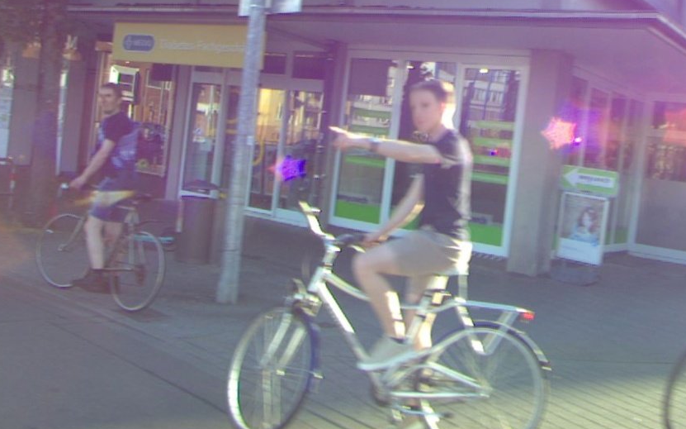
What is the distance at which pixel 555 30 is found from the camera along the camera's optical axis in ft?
29.9

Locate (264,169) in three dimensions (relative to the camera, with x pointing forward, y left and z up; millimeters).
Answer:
(16839, 1580, 908)

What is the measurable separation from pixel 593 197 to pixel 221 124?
691 cm

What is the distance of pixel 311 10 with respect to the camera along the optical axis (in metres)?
11.2

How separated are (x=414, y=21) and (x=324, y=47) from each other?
11.4 ft

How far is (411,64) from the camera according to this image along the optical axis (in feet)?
40.8

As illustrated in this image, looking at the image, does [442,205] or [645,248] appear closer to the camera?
[442,205]

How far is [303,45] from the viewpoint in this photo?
12.4m

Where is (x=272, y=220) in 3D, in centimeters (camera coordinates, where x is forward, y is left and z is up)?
(1407, 119, -9)

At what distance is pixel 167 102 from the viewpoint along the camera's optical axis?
1728 centimetres

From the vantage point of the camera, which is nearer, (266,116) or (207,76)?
(207,76)

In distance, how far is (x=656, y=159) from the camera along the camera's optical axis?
14686 millimetres

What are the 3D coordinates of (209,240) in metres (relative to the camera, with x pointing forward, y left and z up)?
(7.67, 1.22, -0.23)

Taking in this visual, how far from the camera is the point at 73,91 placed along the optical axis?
17581 millimetres

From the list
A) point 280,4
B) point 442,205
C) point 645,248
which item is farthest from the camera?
point 645,248

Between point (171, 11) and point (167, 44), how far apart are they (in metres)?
0.62

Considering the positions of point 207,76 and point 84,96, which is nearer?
point 207,76

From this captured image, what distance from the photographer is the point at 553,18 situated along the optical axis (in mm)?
10996

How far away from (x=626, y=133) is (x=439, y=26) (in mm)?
6241

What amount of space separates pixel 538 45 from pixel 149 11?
6.37 metres

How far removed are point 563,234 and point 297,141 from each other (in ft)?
16.9

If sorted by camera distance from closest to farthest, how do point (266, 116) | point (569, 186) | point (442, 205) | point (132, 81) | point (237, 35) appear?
point (442, 205) → point (569, 186) → point (237, 35) → point (266, 116) → point (132, 81)

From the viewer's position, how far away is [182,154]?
15447mm
